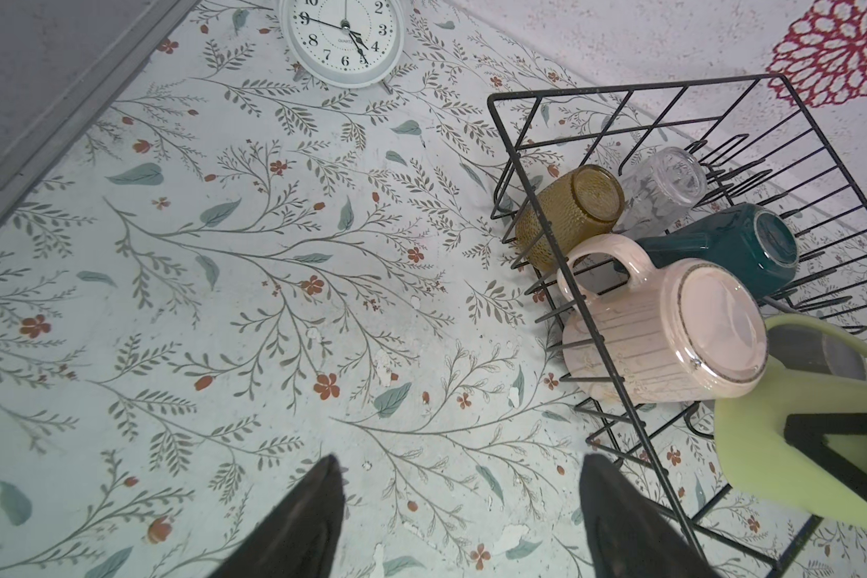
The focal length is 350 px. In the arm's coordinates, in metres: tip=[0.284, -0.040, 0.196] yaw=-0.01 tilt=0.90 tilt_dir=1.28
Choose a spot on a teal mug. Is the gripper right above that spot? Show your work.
Teal mug: at (741, 247)
Going straight down, the gripper lands at: (391, 443)
Error right in the picture ≈ 0.234 m
Error up in the picture ≈ 0.126 m
Picture right, in the arm's axes = (cos(yaw), sin(yaw)) = (cos(-0.01), sin(-0.01)) = (1.000, -0.010)
Picture up, in the arm's axes = (-sin(yaw), cos(yaw)) = (0.010, 1.000)
Move = error right * picture right + error up * picture up = 0.234 * (1.000, -0.010) + 0.126 * (0.010, 1.000) = (0.235, 0.124) m
Target = tip + move = (0.284, -0.040) + (0.235, 0.124) = (0.519, 0.084) m
Length of the move = sqrt(0.235^2 + 0.124^2) = 0.266 m
Lined up (within 0.02 m)? 0.266 >= 0.02, so no
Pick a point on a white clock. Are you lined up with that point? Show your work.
White clock: at (343, 25)
Going straight down, the gripper lands at: (391, 443)
Error right in the picture ≈ -0.070 m
Error up in the picture ≈ 0.297 m
Picture right, in the arm's axes = (cos(yaw), sin(yaw)) = (cos(-0.01), sin(-0.01)) = (1.000, -0.010)
Picture up, in the arm's axes = (-sin(yaw), cos(yaw)) = (0.010, 1.000)
Move = error right * picture right + error up * picture up = -0.070 * (1.000, -0.010) + 0.297 * (0.010, 1.000) = (-0.067, 0.298) m
Target = tip + move = (0.284, -0.040) + (-0.067, 0.298) = (0.217, 0.258) m
Length of the move = sqrt((-0.067)^2 + 0.298^2) = 0.305 m
Lined up (within 0.02 m)? 0.305 >= 0.02, so no
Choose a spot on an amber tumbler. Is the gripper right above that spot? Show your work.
Amber tumbler: at (569, 210)
Going straight down, the gripper lands at: (391, 443)
Error right in the picture ≈ 0.108 m
Error up in the picture ≈ 0.152 m
Picture right, in the arm's axes = (cos(yaw), sin(yaw)) = (cos(-0.01), sin(-0.01)) = (1.000, -0.010)
Picture up, in the arm's axes = (-sin(yaw), cos(yaw)) = (0.010, 1.000)
Move = error right * picture right + error up * picture up = 0.108 * (1.000, -0.010) + 0.152 * (0.010, 1.000) = (0.110, 0.151) m
Target = tip + move = (0.284, -0.040) + (0.110, 0.151) = (0.394, 0.111) m
Length of the move = sqrt(0.110^2 + 0.151^2) = 0.187 m
Lined up (within 0.02 m)? 0.187 >= 0.02, so no
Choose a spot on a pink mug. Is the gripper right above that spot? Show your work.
Pink mug: at (672, 339)
Going straight down, the gripper lands at: (391, 443)
Error right in the picture ≈ 0.142 m
Error up in the picture ≈ 0.054 m
Picture right, in the arm's axes = (cos(yaw), sin(yaw)) = (cos(-0.01), sin(-0.01)) = (1.000, -0.010)
Picture up, in the arm's axes = (-sin(yaw), cos(yaw)) = (0.010, 1.000)
Move = error right * picture right + error up * picture up = 0.142 * (1.000, -0.010) + 0.054 * (0.010, 1.000) = (0.143, 0.053) m
Target = tip + move = (0.284, -0.040) + (0.143, 0.053) = (0.427, 0.013) m
Length of the move = sqrt(0.143^2 + 0.053^2) = 0.153 m
Lined up (within 0.02 m)? 0.153 >= 0.02, so no
